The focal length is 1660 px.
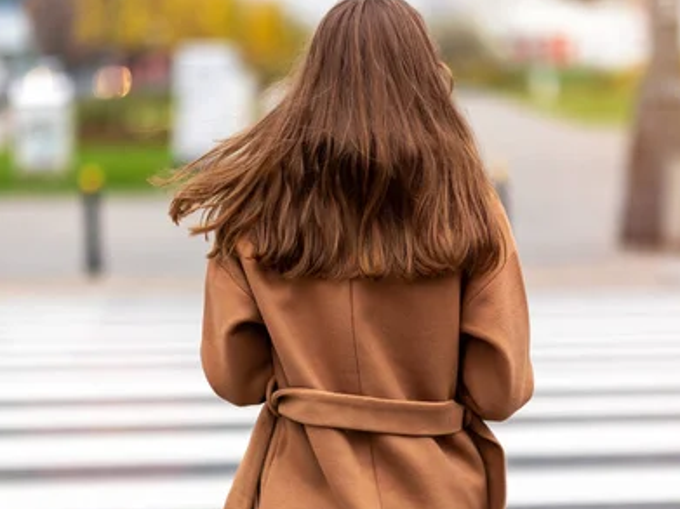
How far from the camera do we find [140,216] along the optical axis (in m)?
19.9

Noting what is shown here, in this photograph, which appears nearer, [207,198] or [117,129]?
[207,198]

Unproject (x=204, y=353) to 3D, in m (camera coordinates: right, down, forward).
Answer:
(-0.24, 0.17, 2.91)

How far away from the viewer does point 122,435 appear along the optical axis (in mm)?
7803

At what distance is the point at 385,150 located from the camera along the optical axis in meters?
2.73

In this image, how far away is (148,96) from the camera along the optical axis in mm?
49560

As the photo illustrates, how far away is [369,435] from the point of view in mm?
2810

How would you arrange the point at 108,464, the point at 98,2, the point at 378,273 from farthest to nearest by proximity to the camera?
1. the point at 98,2
2. the point at 108,464
3. the point at 378,273

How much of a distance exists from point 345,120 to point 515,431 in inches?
206

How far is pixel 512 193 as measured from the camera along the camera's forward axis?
22.7 metres

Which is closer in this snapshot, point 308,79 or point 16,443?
point 308,79

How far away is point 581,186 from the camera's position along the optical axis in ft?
77.8

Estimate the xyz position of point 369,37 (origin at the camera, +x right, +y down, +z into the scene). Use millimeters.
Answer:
(49, -362, 2770)

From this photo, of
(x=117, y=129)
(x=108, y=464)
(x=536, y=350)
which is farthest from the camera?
(x=117, y=129)

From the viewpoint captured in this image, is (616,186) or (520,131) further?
(520,131)

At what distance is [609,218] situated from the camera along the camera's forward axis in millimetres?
19083

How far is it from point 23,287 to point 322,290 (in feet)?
35.6

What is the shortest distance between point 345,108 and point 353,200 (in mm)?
155

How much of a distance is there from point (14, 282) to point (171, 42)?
1976 inches

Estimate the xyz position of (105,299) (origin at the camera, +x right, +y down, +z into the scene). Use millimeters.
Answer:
(-1831, 353, 12966)

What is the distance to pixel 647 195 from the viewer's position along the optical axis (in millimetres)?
15000

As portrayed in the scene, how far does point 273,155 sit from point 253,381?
0.41 m

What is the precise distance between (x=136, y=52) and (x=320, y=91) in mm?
60821
